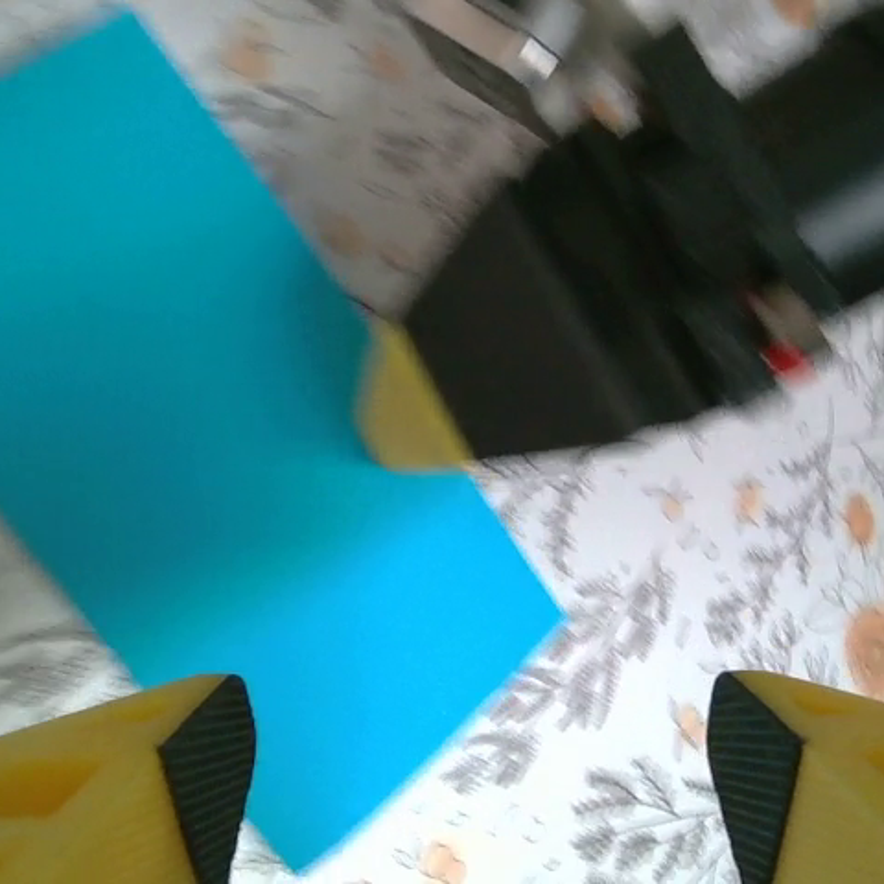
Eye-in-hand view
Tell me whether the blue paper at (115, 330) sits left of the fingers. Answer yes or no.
yes
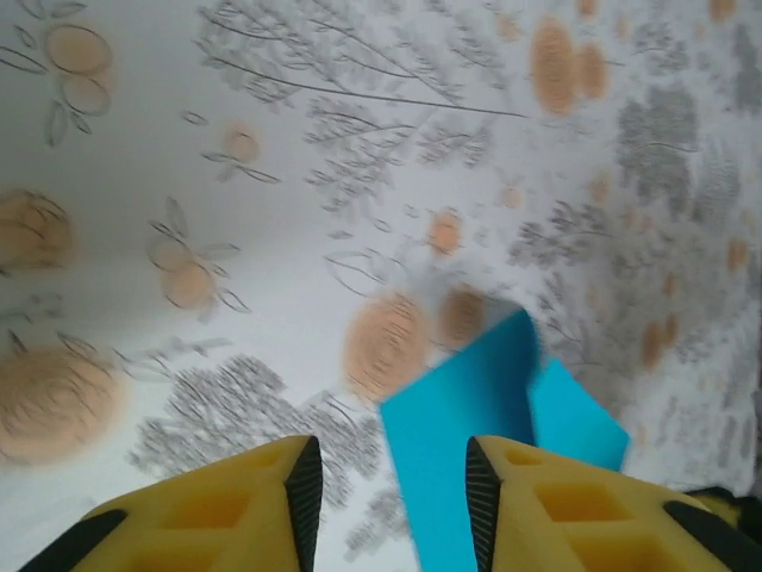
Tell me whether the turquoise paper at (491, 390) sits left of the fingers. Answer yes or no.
no
